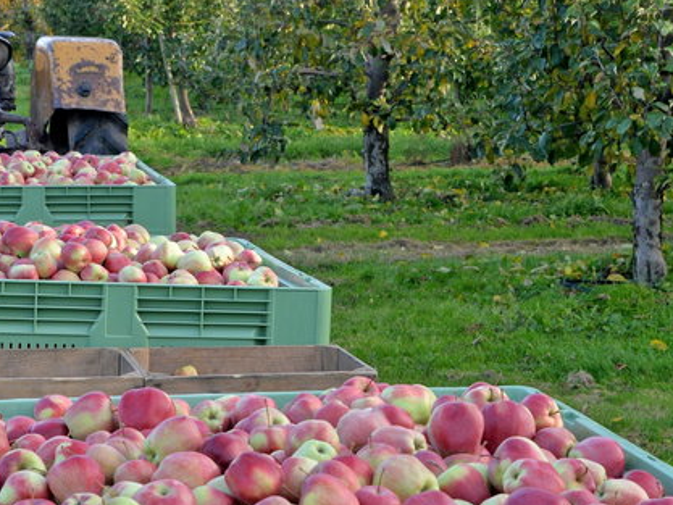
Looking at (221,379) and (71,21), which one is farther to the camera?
(71,21)

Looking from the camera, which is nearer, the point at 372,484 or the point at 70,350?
the point at 372,484

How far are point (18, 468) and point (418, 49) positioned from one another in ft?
33.0

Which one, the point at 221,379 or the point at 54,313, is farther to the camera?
the point at 54,313

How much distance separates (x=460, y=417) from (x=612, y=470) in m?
0.34

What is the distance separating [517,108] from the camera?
31.4 ft

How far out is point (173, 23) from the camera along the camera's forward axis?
23241 mm

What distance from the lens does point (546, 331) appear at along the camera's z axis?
28.9 feet

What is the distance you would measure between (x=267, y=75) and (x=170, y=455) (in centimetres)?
1124

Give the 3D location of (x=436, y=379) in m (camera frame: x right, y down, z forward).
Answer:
(0.55, 0.70, 7.71)

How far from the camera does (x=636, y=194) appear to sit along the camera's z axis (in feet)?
33.7

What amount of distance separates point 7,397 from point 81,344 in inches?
42.1

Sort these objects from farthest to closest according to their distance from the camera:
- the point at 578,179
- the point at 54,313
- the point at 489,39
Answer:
1. the point at 578,179
2. the point at 489,39
3. the point at 54,313

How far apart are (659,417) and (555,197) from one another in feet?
26.5

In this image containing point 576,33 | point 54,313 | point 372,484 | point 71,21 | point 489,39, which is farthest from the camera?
point 71,21

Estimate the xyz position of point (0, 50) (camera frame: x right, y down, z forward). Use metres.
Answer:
(-2.51, -1.51, 10.50)

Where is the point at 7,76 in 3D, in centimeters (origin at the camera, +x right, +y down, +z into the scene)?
(-261, -140, 1112)

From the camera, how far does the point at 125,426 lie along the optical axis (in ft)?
10.5

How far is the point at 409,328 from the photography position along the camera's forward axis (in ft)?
29.4

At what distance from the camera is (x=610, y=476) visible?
3005 mm

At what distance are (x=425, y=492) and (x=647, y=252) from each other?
7.82 meters

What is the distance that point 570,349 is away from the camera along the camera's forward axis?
827cm

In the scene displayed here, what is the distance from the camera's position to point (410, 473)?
9.05ft
